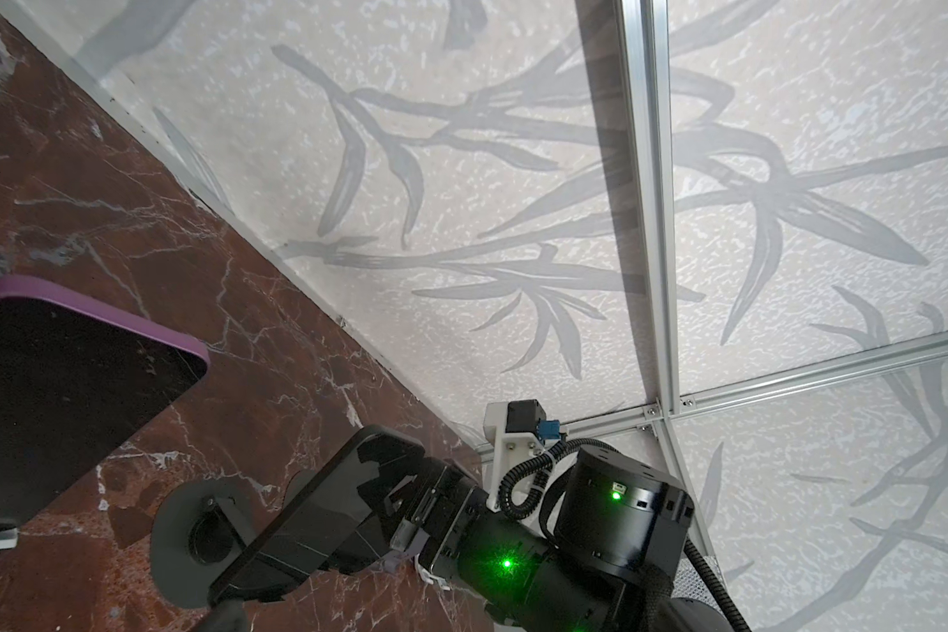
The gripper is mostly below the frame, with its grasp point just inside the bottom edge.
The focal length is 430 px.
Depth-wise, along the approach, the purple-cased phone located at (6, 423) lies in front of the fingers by 73 mm.
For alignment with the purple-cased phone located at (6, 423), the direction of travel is left.
